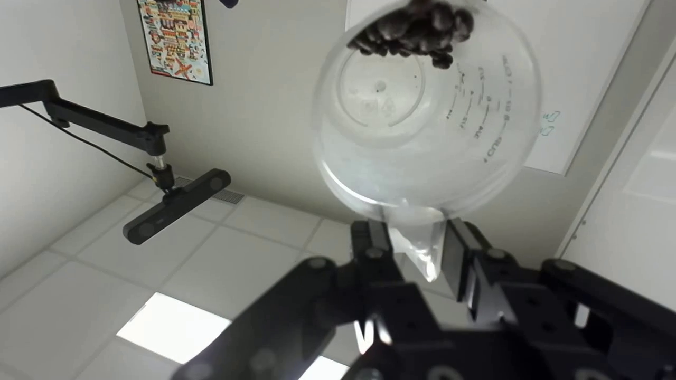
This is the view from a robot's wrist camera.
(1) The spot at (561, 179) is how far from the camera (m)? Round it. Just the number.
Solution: 1.88
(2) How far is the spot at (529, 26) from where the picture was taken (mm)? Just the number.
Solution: 1552
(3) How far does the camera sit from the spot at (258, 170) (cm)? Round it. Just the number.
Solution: 259
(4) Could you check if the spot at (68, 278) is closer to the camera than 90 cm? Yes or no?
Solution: No.
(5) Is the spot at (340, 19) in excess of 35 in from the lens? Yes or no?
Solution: Yes.
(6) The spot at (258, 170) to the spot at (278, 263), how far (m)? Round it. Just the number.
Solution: 0.65
